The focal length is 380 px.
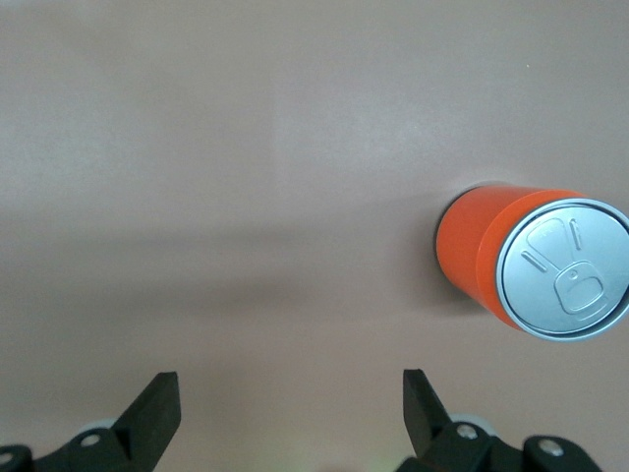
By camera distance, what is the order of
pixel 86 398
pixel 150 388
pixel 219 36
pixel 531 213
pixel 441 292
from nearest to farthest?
pixel 150 388 → pixel 531 213 → pixel 219 36 → pixel 441 292 → pixel 86 398

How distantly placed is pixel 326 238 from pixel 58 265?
45.7 cm

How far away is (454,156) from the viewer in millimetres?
598

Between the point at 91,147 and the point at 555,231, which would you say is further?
the point at 91,147

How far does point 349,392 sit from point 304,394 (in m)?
0.080

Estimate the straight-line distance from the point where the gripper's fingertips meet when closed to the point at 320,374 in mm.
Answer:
534

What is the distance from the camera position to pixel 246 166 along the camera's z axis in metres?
0.606

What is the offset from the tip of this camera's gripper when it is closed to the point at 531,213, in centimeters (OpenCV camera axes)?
(24.5, -8.6, 24.9)

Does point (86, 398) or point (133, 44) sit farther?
point (86, 398)

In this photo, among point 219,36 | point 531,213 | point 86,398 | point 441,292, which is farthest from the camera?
point 86,398

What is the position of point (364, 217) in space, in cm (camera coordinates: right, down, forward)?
(7.6, -3.2, 61.7)

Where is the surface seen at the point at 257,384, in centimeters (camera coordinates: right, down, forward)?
(-10.6, 26.1, 67.1)

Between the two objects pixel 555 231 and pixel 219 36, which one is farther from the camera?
pixel 219 36

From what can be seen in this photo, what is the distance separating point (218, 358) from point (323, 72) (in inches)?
19.91

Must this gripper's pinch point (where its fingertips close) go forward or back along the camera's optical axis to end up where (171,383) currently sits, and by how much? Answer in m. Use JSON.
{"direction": "back", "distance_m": 0.021}

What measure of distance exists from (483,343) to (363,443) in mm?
282

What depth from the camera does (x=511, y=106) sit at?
58.4cm

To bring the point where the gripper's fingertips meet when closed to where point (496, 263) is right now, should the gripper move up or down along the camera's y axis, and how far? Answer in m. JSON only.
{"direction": "up", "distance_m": 0.031}

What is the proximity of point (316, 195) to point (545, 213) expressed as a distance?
0.323m

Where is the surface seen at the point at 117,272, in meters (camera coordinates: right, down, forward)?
(-0.338, 0.060, 0.640)

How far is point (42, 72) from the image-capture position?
58.6cm

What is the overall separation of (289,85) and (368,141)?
0.149 meters

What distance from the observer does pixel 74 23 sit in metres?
0.573

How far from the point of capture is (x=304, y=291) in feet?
2.101

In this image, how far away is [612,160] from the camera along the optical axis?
1.950ft

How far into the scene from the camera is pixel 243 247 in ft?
2.063

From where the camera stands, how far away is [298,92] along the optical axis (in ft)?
1.921
